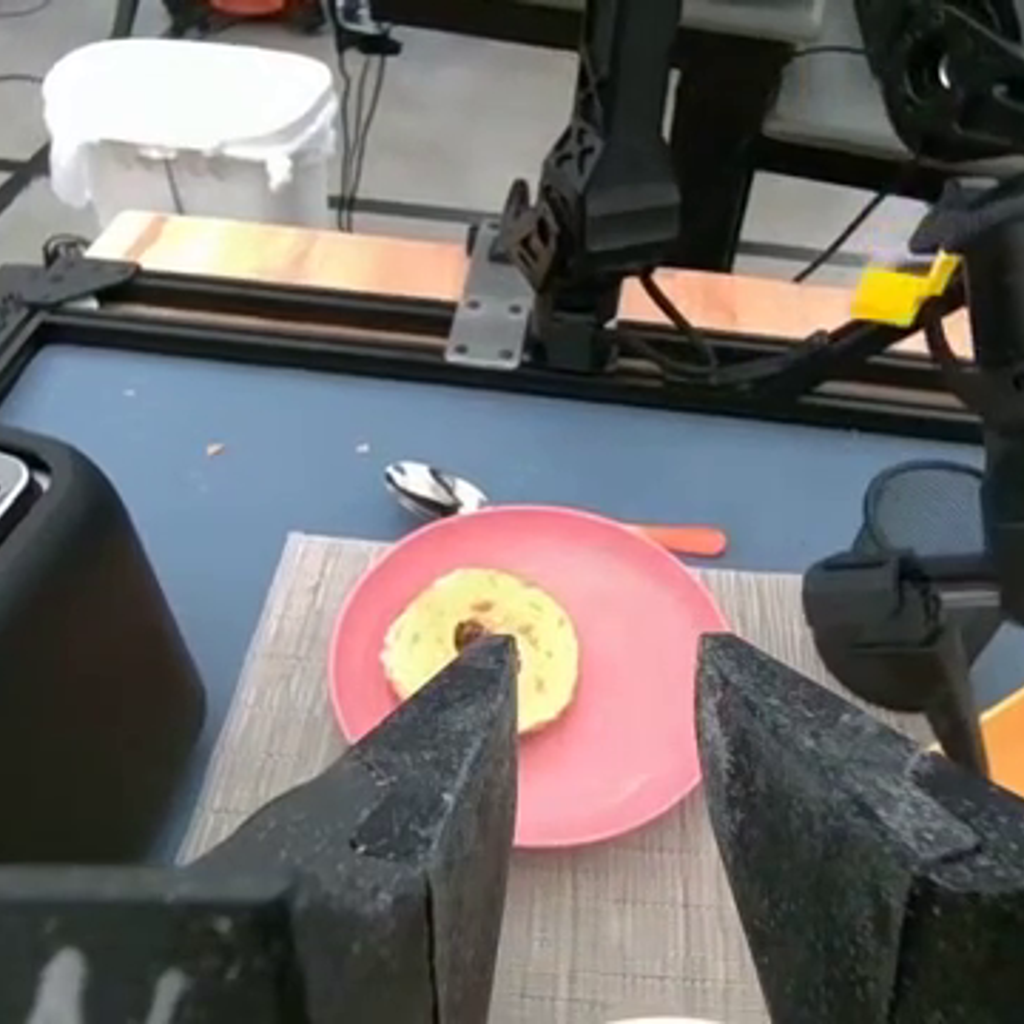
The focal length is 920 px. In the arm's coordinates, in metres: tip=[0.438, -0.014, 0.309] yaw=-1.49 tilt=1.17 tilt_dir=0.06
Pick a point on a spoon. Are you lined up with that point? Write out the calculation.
Spoon: pixel (433, 493)
Spot straight below the gripper: below the picture
Offset right in the picture ~ -0.058 m
Offset up in the picture ~ 0.337 m
Picture right, in the arm's axes = (cos(yaw), sin(yaw)) = (cos(-1.49), sin(-1.49)) = (0.081, -0.997)
Picture up, in the arm's axes = (-sin(yaw), cos(yaw)) = (0.997, 0.081)
Move = offset right * picture right + offset up * picture up = -0.058 * (0.081, -0.997) + 0.337 * (0.997, 0.081) = (0.331, 0.085) m
Goal = tip + move = (0.438, -0.014) + (0.331, 0.085) = (0.769, 0.071) m
Distance to move = sqrt(0.331**2 + 0.085**2) = 0.342 m
Lined up (within 0.02 m)? 0.342 >= 0.02, so no
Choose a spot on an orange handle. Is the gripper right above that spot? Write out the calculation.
Orange handle: pixel (698, 541)
Spot straight below the gripper: below the picture
Offset right in the picture ~ 0.100 m
Offset up in the picture ~ 0.326 m
Picture right, in the arm's axes = (cos(yaw), sin(yaw)) = (cos(-1.49), sin(-1.49)) = (0.081, -0.997)
Picture up, in the arm's axes = (-sin(yaw), cos(yaw)) = (0.997, 0.081)
Move = offset right * picture right + offset up * picture up = 0.100 * (0.081, -0.997) + 0.326 * (0.997, 0.081) = (0.333, -0.073) m
Goal = tip + move = (0.438, -0.014) + (0.333, -0.073) = (0.771, -0.087) m
Distance to move = sqrt(0.333**2 + (-0.073)**2) = 0.341 m
Lined up (within 0.02 m)? 0.341 >= 0.02, so no
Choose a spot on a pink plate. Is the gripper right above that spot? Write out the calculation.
Pink plate: pixel (610, 769)
Spot straight below the gripper: below the picture
Offset right in the picture ~ 0.040 m
Offset up in the picture ~ 0.171 m
Picture right, in the arm's axes = (cos(yaw), sin(yaw)) = (cos(-1.49), sin(-1.49)) = (0.081, -0.997)
Picture up, in the arm's axes = (-sin(yaw), cos(yaw)) = (0.997, 0.081)
Move = offset right * picture right + offset up * picture up = 0.040 * (0.081, -0.997) + 0.171 * (0.997, 0.081) = (0.174, -0.026) m
Goal = tip + move = (0.438, -0.014) + (0.174, -0.026) = (0.612, -0.040) m
Distance to move = sqrt(0.174**2 + (-0.026)**2) = 0.176 m
Lined up (within 0.02 m)? 0.176 >= 0.02, so no
